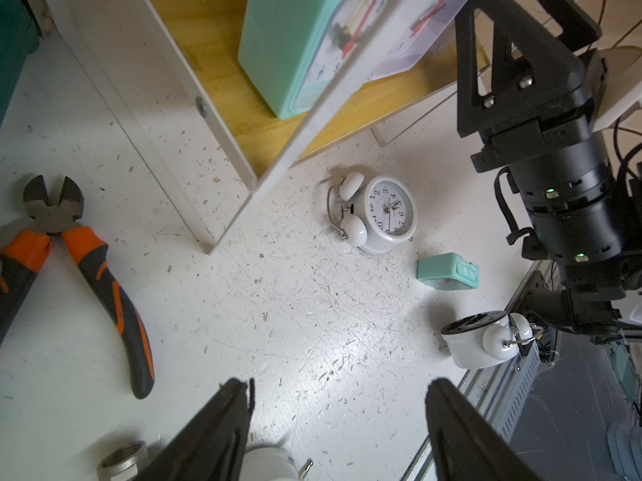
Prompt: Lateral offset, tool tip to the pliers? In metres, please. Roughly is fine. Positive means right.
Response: -0.19

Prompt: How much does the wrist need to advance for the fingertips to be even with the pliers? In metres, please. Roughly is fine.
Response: 0.08

